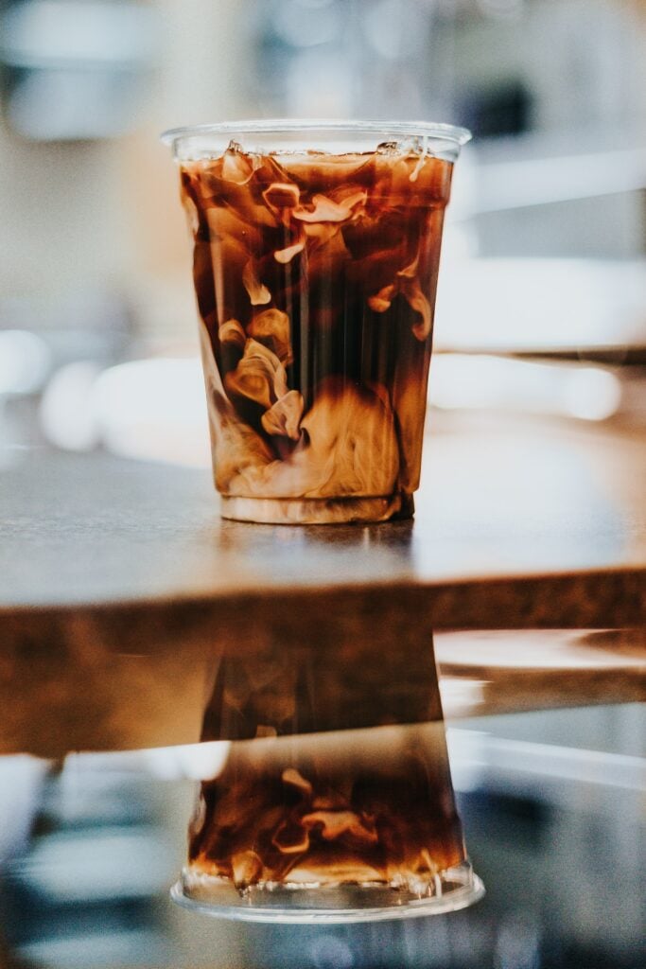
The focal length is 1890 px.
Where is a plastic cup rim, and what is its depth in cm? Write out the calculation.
Position in the image: (323, 127)
Opposite edges: (163, 132), (468, 130)
Size in pixels = sqrt((468 - 163)^2 + (132 - 130)^2) = 305 px
Actual size: about 9.2 cm
Depth = focal length * actual size / size in pixels = 1890 * 9.2 / 305 = 57.0 cm
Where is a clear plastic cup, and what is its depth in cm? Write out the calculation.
Position in the image: (317, 308)
Opposite edges: (317, 121), (317, 522)
Size in pixels = 522 - 121 = 401 px
Actual size: about 12.3 cm
Depth = focal length * actual size / size in pixels = 1890 * 12.3 / 401 = 58.0 cm
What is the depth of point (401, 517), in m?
0.59
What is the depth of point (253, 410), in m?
0.59
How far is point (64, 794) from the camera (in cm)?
42.5
